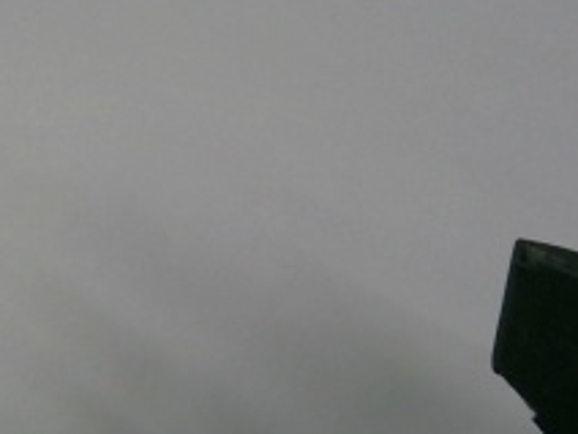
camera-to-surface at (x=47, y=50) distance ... 25 centimeters
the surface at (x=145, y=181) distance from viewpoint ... 21 centimeters
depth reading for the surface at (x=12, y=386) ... 15 centimeters
